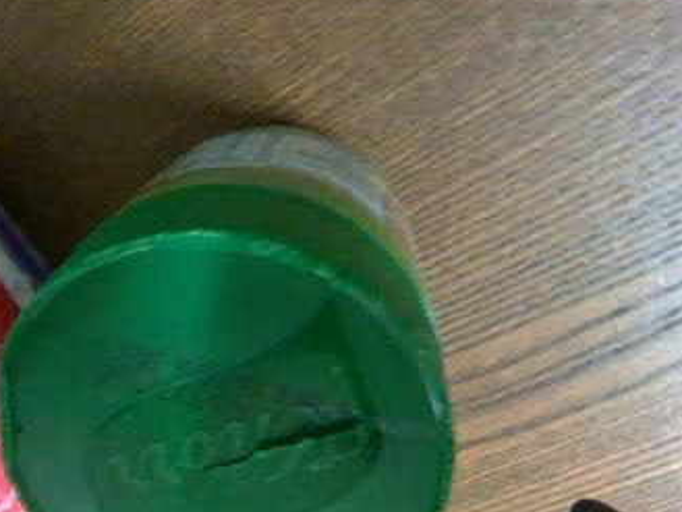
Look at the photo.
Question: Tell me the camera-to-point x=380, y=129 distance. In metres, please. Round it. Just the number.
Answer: 0.16

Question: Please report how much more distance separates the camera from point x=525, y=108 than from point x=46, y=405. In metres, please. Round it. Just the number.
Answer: 0.07

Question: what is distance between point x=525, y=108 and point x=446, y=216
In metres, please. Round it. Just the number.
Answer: 0.03

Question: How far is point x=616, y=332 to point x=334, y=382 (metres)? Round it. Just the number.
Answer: 0.11

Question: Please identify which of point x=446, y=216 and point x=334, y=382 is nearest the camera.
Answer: point x=334, y=382

